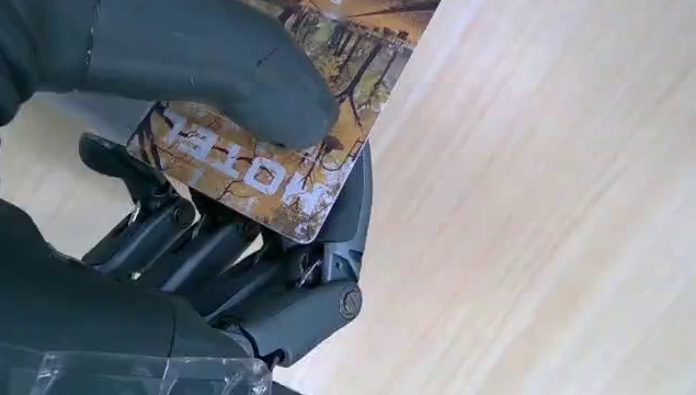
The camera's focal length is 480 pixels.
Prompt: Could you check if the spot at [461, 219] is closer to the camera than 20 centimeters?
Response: Nope.

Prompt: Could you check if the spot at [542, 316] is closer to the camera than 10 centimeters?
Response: Nope.

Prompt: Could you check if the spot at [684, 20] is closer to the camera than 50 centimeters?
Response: Yep.

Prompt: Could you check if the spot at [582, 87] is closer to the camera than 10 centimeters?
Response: Nope.

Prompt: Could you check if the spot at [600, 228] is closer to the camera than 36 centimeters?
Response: Yep.

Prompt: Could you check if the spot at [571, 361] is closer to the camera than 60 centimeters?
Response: Yep.

